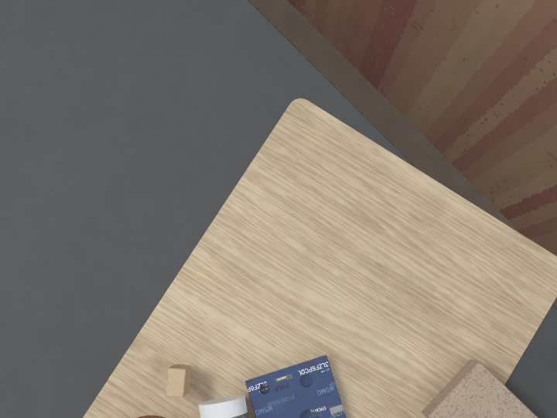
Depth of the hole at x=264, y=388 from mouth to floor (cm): 0.8cm
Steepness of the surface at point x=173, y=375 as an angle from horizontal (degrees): 0°
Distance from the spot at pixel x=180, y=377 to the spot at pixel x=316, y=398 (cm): 13.4cm
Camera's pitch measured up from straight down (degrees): 7°
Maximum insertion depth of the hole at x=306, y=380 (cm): 0.6cm
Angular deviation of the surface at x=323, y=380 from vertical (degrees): 90°
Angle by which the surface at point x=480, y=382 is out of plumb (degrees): 90°
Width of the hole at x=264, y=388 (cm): 1.0cm
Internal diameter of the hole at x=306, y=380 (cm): 1.3cm
